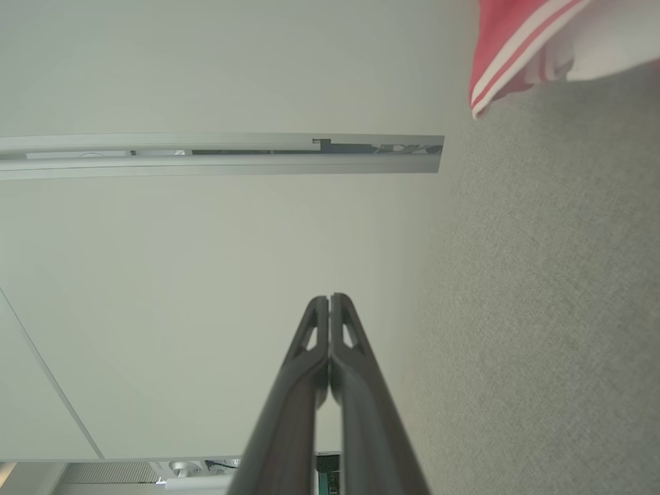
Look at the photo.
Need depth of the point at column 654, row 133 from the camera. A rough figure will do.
Approx. 5 inches
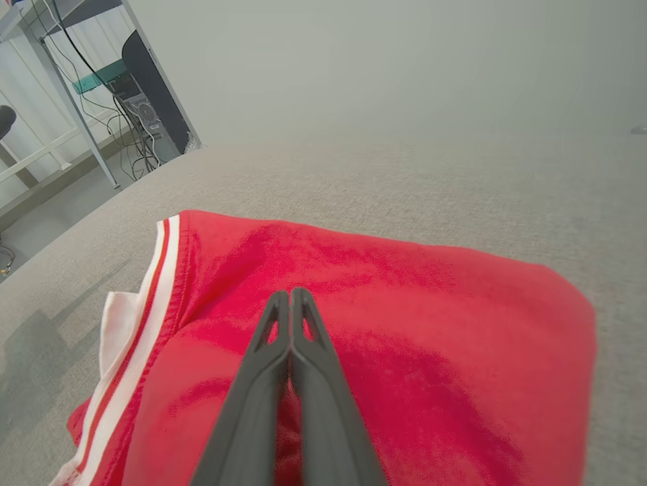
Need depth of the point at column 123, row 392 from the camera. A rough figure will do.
Approx. 6 inches
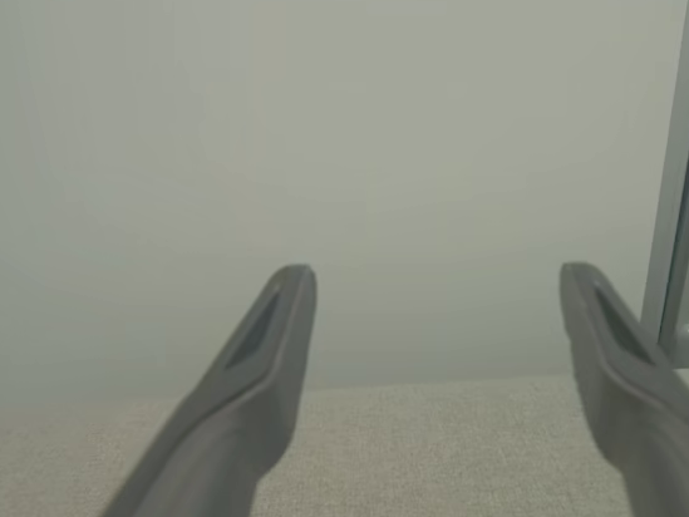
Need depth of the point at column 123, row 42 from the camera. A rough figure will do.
Approx. 23 inches
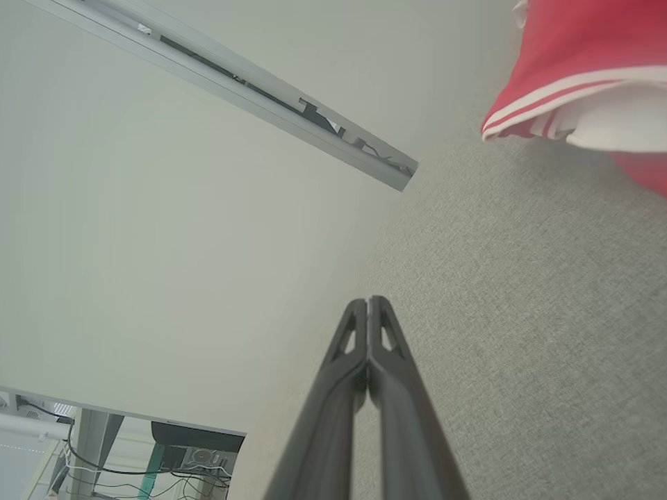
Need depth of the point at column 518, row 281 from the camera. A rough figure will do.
Approx. 8 inches
